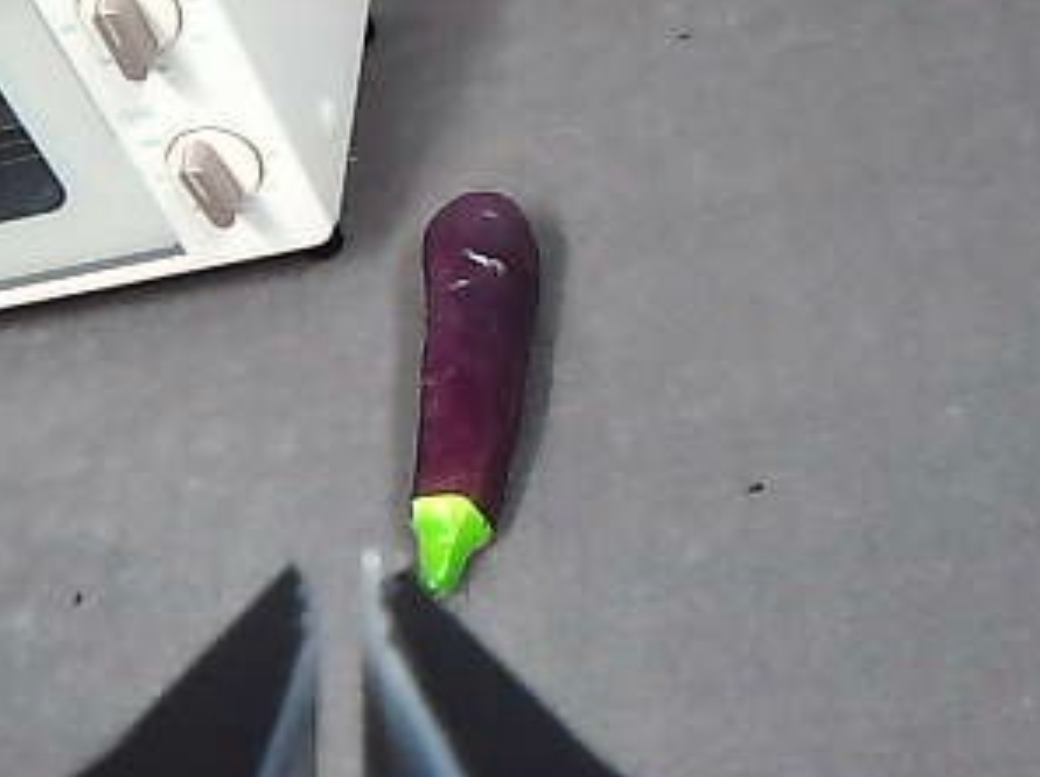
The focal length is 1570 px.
Q1. Quick check: width of the eggplant? Don't use digits.
A1. four centimetres

